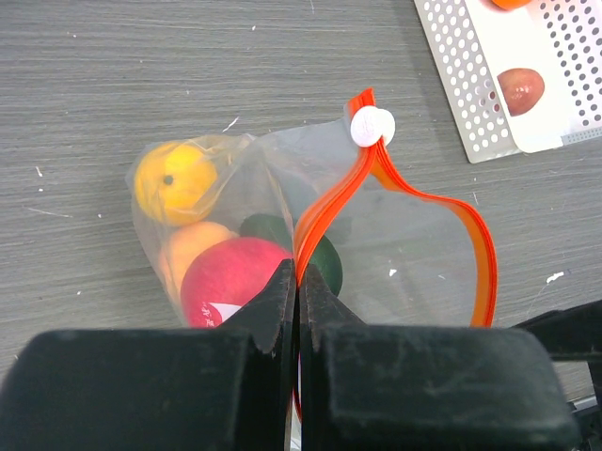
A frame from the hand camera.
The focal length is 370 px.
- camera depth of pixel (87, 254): 13.3 in
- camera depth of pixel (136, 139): 14.4 in
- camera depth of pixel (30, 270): 12.8 in
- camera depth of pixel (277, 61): 16.6 in
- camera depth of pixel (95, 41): 14.6 in
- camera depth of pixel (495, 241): 18.1 in
